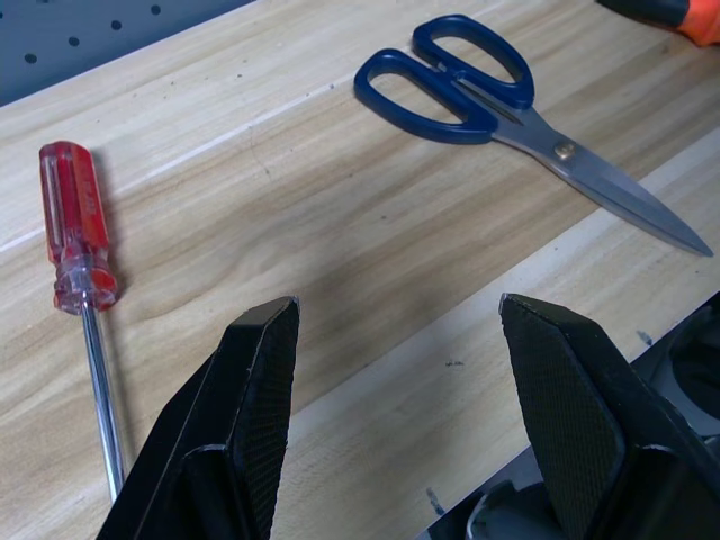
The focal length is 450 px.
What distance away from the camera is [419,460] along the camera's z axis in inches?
6.11

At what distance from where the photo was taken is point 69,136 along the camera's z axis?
23.4 cm

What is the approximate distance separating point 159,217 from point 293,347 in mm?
134

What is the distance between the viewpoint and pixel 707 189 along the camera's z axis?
0.196 meters

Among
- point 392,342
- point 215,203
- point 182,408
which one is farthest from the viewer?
point 215,203

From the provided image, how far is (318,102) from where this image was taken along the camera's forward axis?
0.235m

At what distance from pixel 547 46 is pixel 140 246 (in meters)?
0.244

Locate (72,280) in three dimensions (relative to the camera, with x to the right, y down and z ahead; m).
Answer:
(-0.116, 0.003, 0.177)

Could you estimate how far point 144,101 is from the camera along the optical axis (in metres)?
0.244

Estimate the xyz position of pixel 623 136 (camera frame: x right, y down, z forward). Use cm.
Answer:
(13.0, -6.7, 21.4)

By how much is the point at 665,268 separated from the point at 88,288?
0.778 ft

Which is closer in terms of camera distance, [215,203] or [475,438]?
[475,438]

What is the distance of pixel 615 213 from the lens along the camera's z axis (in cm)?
20.4

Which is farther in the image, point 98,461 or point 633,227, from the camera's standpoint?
point 633,227

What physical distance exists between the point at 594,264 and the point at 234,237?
15.6 cm

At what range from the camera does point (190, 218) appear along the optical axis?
0.203 meters

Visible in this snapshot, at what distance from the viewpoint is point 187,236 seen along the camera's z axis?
0.652 ft

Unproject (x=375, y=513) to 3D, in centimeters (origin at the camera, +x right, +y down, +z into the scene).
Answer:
(0.5, 8.2, 14.8)

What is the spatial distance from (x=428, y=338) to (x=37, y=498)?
0.148 metres

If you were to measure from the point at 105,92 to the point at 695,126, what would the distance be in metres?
0.317

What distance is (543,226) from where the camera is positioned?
196 mm

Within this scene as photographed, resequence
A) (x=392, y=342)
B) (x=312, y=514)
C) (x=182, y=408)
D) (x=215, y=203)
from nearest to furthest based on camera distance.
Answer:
(x=182, y=408) → (x=312, y=514) → (x=392, y=342) → (x=215, y=203)

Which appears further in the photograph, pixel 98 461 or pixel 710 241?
pixel 710 241
